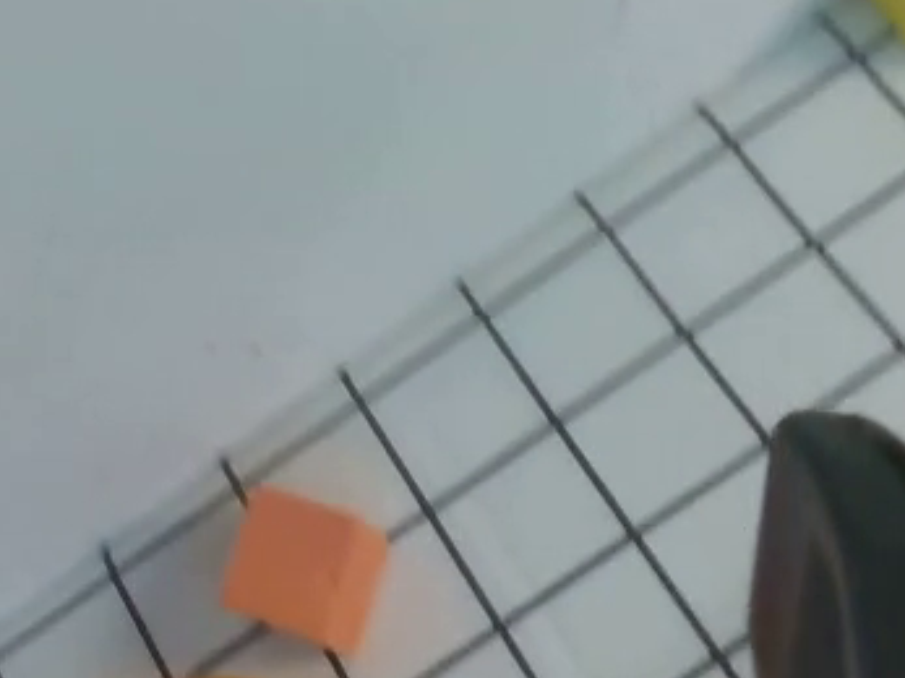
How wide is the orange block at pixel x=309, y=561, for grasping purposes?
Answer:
1.8 inches
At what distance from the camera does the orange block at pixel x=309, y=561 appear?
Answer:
19.0 inches
